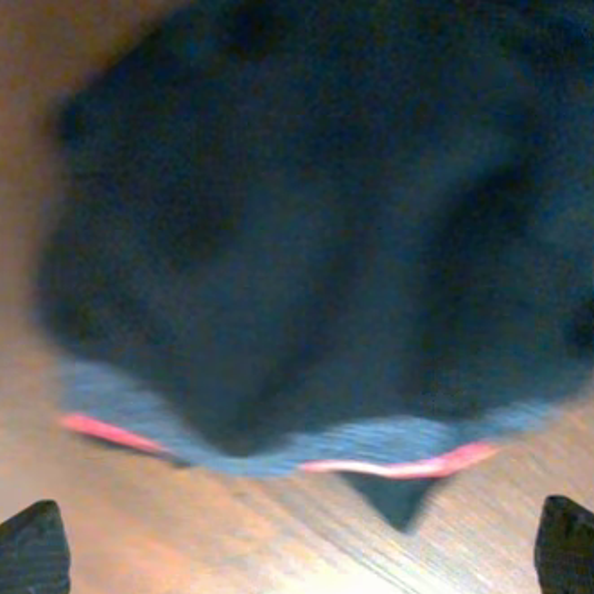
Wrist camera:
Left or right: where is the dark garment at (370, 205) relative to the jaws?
right

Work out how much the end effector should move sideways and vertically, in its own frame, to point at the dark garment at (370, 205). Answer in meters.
right by 0.021, up by 0.023

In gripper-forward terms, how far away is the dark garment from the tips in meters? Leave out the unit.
0.117

